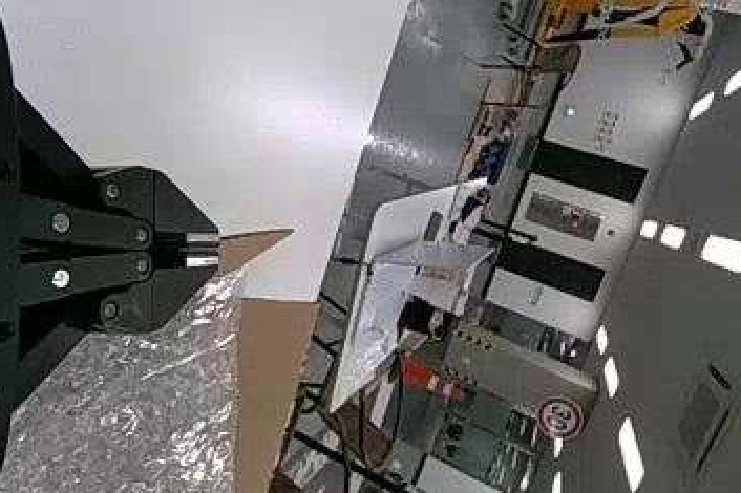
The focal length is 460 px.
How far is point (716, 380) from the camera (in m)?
3.672
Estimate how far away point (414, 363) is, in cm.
497.2
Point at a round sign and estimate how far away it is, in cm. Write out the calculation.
Position in the image: (559, 414)
Edges: (538, 417), (582, 417)
Apparent size = 582 − 538 = 44 px
Actual size ≈ 43.3 cm
Distance from the camera = focal length × actual size ÷ apparent size = 460 × 43.3 ÷ 44 = 452.7 cm
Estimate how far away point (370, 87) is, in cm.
56.3
